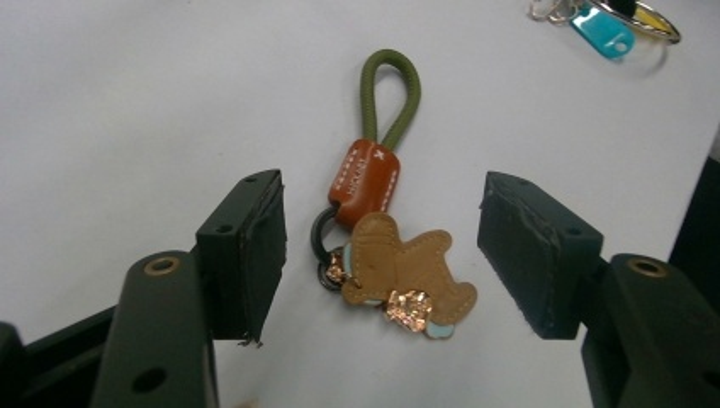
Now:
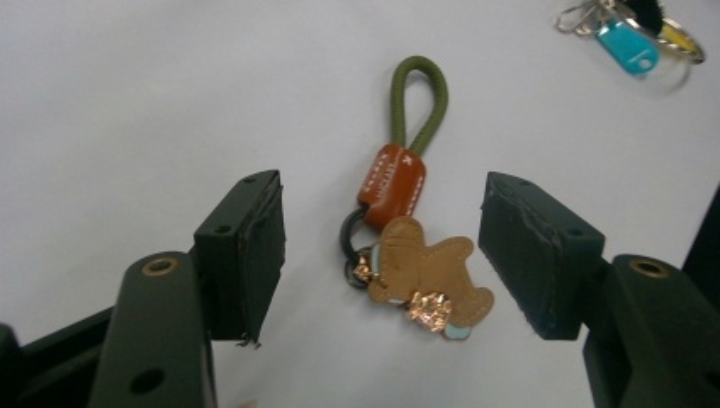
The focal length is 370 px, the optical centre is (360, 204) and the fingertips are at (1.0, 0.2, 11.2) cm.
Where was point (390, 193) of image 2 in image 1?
[362, 190]
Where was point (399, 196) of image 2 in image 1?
[372, 192]
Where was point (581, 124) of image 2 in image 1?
[560, 111]
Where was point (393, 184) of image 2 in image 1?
[364, 180]
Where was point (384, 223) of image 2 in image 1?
[355, 221]
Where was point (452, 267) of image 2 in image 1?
[430, 263]
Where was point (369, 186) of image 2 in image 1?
[340, 183]
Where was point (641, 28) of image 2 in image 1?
[614, 11]
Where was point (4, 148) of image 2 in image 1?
out of view
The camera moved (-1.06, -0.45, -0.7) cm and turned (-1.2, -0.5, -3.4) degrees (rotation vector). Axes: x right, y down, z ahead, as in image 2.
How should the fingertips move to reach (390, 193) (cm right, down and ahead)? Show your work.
In image 1: (362, 190)
Lens distortion: small
Without the rotation = (362, 190) rotated by (1.2, 0.5, 3.4) degrees = (366, 182)
Shift in x = 366 - 390 = -24 px
Pixels from centre = 366 - 360 = 6 px
Depth = (focal length * move right - pixels from centre * move ahead) / shift = (370 * (-1.06) - 6 * (-0.7)) / (-24) = (-392.2 - (-4.2)) / (-24) = -388 / (-24) = 16.2 cm
Right of the camera = (x - centre x) * depth / focal length = (390 - 360) * 16.2 / 370 = 1.3 cm
Down from the camera = (y - centre y) * depth / focal length = (193 - 204) * 16.2 / 370 = -0.5 cm
From the fingertips = (right, down, depth) - fingertips = (1.3, -0.5, 16.2) - (1.0, 0.2, 11.2) = (0.3, -0.7, 5.0) cm
Between the fingers? no
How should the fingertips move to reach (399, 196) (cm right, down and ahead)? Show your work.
In image 1: (372, 192)
Lens distortion: small
Without the rotation = (372, 192) rotated by (1.2, 0.5, 3.4) degrees = (376, 185)
Shift in x = 376 - 399 = -23 px
Pixels from centre = 376 - 360 = 16 px
Depth = (focal length * move right - pixels from centre * move ahead) / shift = (370 * (-1.06) - 16 * (-0.7)) / (-23) = (-392.2 - (-11.2)) / (-23) = -381 / (-23) = 16.6 cm
Right of the camera = (x - centre x) * depth / focal length = (399 - 360) * 16.6 / 370 = 1.7 cm
Down from the camera = (y - centre y) * depth / focal length = (196 - 204) * 16.6 / 370 = -0.4 cm
From the fingertips = (right, down, depth) - fingertips = (1.7, -0.4, 16.6) - (1.0, 0.2, 11.2) = (0.7, -0.6, 5.4) cm
Between the fingers? no
